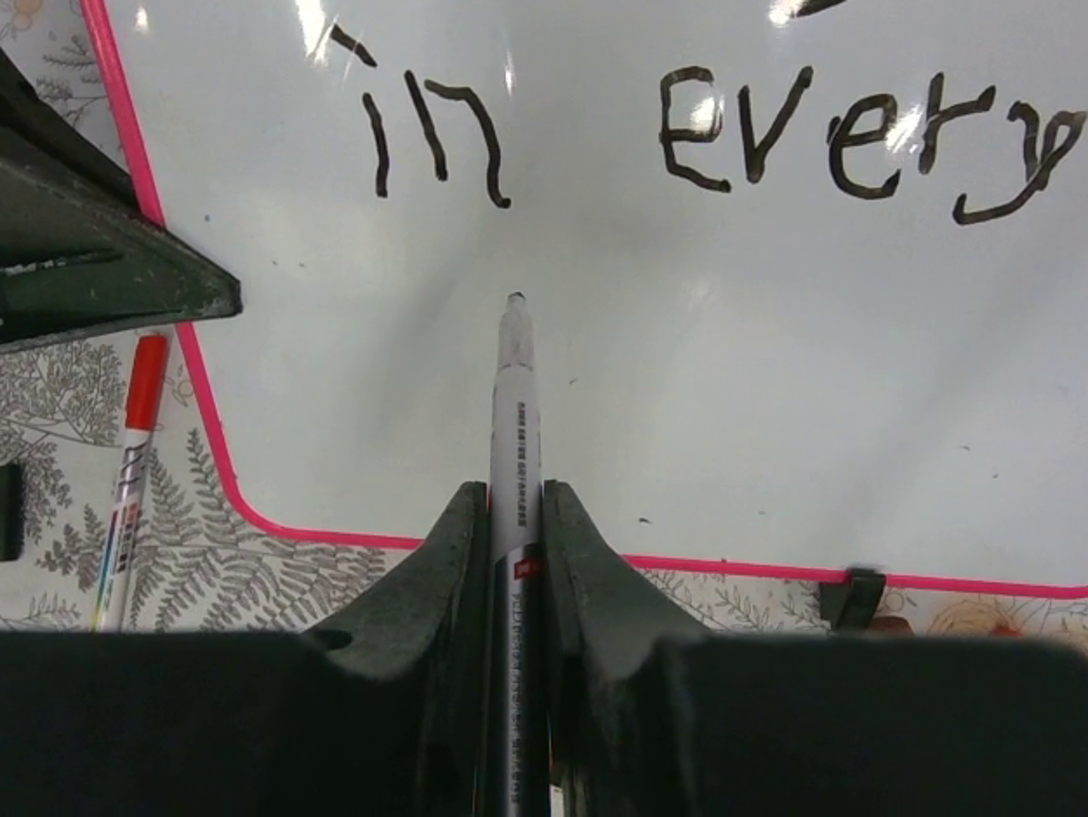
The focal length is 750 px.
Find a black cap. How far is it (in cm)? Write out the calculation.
Location: (6, 510)
Endpoints: (6, 464), (6, 560)
Size in pixels = 560 - 464 = 96 px
True size ≈ 4.1 cm
Distance from the camera = focal length × true size / size in pixels = 750 × 4.1 / 96 = 32.0 cm
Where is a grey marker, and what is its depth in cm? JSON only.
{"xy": [513, 418], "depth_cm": 15.5}
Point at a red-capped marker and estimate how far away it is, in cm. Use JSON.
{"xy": [134, 452], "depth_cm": 32.5}
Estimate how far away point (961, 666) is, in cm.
3.3
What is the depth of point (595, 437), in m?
0.260
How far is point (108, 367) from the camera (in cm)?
33.9
